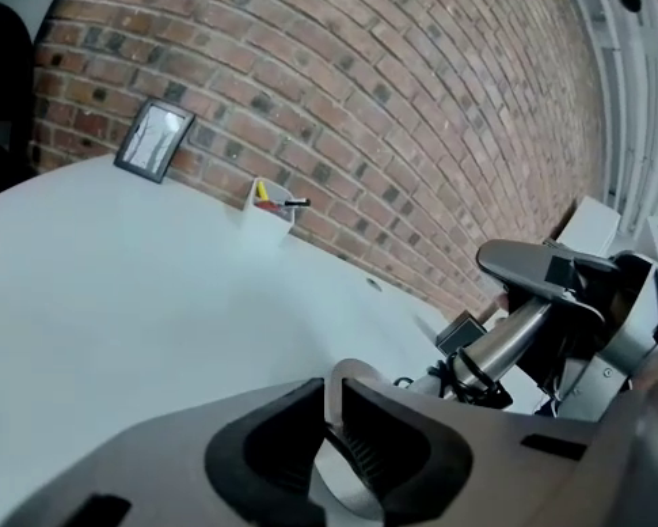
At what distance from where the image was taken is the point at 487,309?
109.2 cm

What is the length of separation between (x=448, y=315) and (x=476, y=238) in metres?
0.472

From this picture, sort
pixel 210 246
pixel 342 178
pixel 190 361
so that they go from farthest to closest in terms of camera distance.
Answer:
pixel 342 178 → pixel 210 246 → pixel 190 361

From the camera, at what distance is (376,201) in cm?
53.2

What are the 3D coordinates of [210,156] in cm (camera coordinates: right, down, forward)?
(-24.6, -22.6, 37.6)

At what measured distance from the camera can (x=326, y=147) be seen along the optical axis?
0.429 metres

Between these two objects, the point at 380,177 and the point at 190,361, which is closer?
the point at 190,361

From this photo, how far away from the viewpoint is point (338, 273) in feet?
1.586

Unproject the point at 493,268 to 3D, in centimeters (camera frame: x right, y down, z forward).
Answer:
(12.9, 0.2, 13.5)

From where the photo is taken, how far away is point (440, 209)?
1.963 ft

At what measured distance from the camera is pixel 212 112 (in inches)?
12.99

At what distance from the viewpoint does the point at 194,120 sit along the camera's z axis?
0.327 meters

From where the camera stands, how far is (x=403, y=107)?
0.411m

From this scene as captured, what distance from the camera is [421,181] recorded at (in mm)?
529

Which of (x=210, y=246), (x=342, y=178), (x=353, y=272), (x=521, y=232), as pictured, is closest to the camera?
(x=210, y=246)

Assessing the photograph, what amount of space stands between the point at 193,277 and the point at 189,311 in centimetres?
5.3

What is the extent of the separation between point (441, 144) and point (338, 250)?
0.415 meters

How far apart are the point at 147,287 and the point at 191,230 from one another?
0.142 metres

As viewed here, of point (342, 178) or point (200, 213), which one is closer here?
point (200, 213)

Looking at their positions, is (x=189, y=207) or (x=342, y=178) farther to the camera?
(x=342, y=178)

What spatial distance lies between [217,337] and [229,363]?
0.097 ft

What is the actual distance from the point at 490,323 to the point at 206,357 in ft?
4.695

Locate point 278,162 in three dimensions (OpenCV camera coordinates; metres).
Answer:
(-0.109, -0.221, 0.422)
